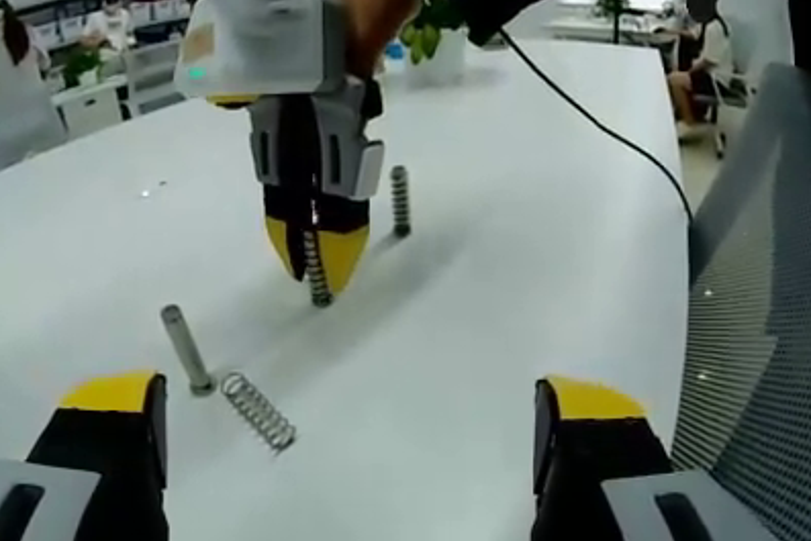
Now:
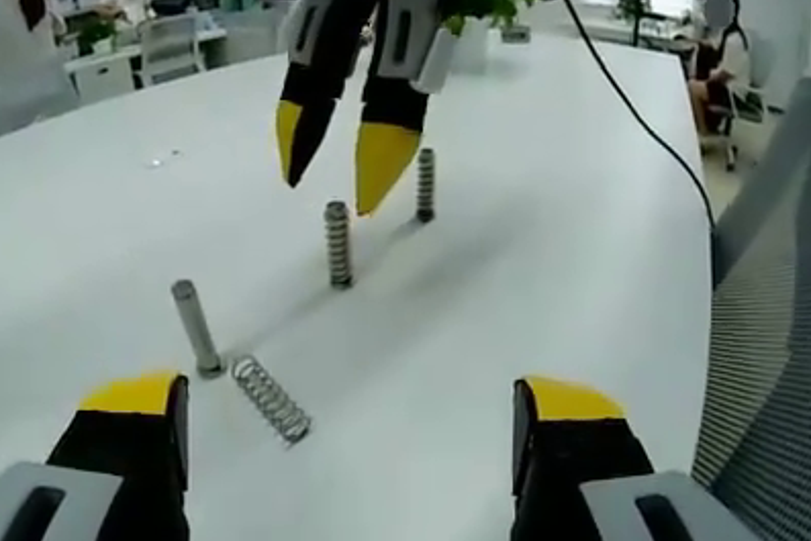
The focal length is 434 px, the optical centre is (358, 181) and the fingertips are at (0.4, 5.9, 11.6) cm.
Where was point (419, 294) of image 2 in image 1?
[401, 306]
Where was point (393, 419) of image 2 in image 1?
[374, 425]
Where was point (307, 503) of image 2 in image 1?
[294, 506]
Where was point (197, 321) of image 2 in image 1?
[186, 343]
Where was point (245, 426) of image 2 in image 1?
[234, 437]
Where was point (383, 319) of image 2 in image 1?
[365, 332]
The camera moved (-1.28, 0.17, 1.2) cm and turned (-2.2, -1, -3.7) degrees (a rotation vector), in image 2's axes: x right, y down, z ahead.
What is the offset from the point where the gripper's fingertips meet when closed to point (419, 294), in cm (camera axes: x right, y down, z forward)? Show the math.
In image 1: (401, 306)
Lens distortion: too large to triangulate
Estimated depth ~ 26.2 cm
Right of the camera ~ 3.8 cm
Down from the camera ~ 7.1 cm
From the fingertips = (right, down, depth) - fingertips = (3.8, 7.1, 26.2) - (0.4, 5.9, 11.6) = (3.4, 1.2, 14.6) cm
Between the fingers? no
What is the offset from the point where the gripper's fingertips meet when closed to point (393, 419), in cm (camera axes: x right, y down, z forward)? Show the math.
In image 1: (374, 425)
Lens distortion: too large to triangulate
Estimated depth ~ 17.8 cm
Right of the camera ~ 1.6 cm
Down from the camera ~ 11.0 cm
From the fingertips = (right, down, depth) - fingertips = (1.6, 11.0, 17.8) - (0.4, 5.9, 11.6) = (1.2, 5.1, 6.2) cm
Between the fingers? no
